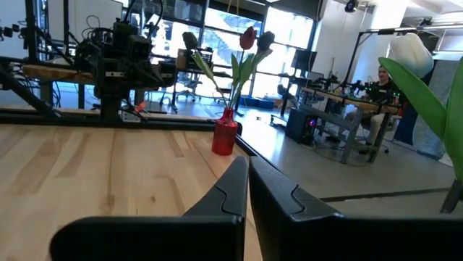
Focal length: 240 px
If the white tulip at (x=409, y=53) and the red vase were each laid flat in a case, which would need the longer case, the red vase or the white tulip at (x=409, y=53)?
The red vase
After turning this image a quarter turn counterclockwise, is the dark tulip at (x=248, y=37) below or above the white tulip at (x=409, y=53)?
Below
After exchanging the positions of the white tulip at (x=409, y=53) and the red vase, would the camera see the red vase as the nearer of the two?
Yes
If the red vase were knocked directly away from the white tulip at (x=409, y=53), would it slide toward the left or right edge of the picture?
Left
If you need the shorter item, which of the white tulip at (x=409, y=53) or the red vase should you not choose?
The red vase
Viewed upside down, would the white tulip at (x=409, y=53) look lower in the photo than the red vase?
Yes
